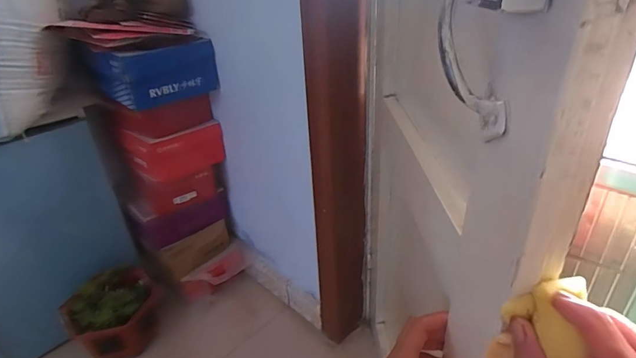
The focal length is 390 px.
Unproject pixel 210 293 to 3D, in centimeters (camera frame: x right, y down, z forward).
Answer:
(-31.8, 34.0, 115.8)

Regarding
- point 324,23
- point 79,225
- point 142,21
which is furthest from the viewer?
point 79,225

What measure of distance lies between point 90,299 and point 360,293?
702mm

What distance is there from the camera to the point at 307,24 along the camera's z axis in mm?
669

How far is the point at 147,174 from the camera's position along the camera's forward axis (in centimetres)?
97.1

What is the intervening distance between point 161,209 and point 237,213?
22.3cm

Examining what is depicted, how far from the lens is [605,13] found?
186mm

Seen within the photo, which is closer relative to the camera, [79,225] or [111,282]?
[111,282]

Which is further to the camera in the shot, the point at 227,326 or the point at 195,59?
the point at 227,326

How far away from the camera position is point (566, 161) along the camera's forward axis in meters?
0.225

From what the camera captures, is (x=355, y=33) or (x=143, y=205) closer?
(x=355, y=33)

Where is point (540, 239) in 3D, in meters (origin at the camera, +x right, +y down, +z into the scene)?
(0.144, 0.039, 0.258)

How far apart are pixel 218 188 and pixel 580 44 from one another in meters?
1.011

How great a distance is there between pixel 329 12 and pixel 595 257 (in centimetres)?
61.0

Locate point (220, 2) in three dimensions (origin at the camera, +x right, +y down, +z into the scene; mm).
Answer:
(-218, -395, 869)

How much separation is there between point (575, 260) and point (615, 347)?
0.553 m

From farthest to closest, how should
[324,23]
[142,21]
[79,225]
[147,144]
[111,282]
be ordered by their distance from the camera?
1. [79,225]
2. [111,282]
3. [147,144]
4. [142,21]
5. [324,23]

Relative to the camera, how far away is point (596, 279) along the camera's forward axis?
2.264ft

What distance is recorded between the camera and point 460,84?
0.912 ft

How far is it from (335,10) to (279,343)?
0.806 meters

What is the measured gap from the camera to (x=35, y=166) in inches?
38.90

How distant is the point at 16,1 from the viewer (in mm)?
738

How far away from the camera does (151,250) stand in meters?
1.040
